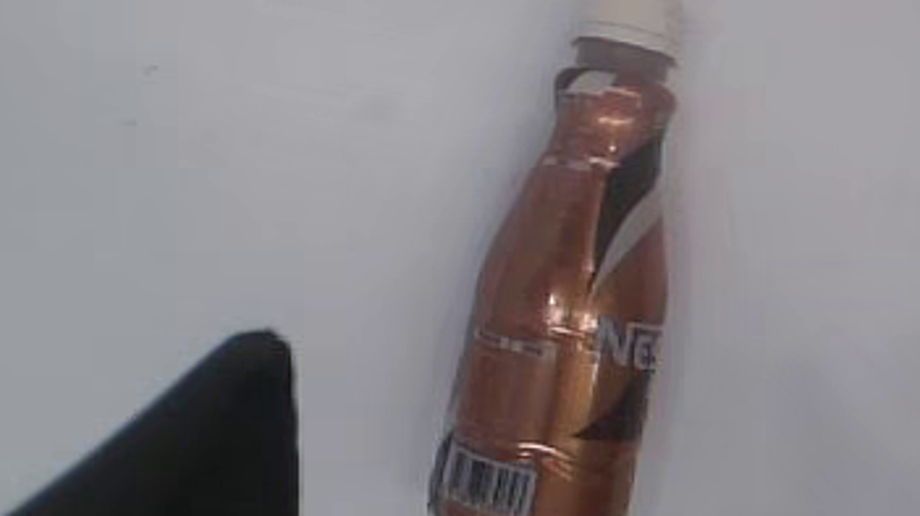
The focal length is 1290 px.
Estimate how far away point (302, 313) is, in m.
0.417
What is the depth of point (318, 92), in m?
0.423
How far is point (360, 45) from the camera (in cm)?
42.4
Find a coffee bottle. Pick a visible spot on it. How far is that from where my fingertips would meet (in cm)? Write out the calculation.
Where the fingertips would meet: pixel (623, 422), depth ≈ 12.0 cm
Coffee bottle: pixel (559, 347), depth ≈ 35.8 cm
Ahead = object depth - fingertip depth = 35.8 - 12.0 = 23.8 cm
Right of the fingertips ≈ -1.3 cm
Down from the fingertips ≈ 4.2 cm
Straight-line distance = √(ahead² + right² + down²) = √(23.8² + (-1.3)² + 4.2²) = 24.2 cm
